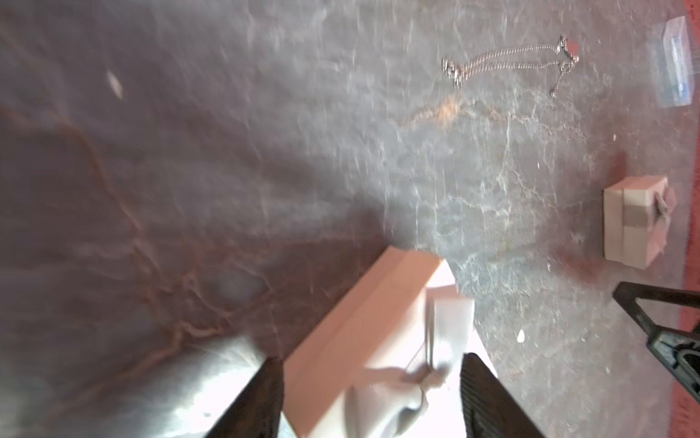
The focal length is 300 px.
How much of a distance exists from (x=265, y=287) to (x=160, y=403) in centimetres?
4.4

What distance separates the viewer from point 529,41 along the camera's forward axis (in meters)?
0.200

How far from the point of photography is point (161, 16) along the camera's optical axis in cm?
9.3

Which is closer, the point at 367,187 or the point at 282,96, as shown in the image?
the point at 282,96

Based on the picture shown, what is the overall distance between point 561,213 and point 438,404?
210mm

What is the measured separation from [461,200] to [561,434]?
0.256m

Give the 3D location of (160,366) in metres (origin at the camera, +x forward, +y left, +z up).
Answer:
(0.103, 0.059, -0.043)

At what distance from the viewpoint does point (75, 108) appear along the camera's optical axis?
0.281 feet

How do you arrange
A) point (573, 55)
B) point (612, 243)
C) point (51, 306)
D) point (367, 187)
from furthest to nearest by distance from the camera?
point (612, 243) > point (573, 55) > point (367, 187) > point (51, 306)

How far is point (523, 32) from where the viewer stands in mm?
195

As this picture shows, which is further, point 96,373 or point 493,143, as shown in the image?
point 493,143

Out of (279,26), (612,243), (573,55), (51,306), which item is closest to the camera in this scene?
(51,306)

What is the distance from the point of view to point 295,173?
0.120 m

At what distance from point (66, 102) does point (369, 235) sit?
108mm

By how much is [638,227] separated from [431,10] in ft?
0.962

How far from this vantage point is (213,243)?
0.352 ft

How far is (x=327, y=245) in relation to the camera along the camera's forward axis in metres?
0.130

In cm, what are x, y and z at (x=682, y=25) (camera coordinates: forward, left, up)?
(36.8, -45.8, 24.8)

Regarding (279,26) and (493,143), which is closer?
(279,26)

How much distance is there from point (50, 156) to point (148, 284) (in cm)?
4.0

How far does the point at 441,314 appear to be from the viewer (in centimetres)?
11.1

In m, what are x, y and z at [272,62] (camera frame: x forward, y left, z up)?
(0.111, 0.028, 0.054)

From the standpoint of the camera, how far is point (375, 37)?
133mm
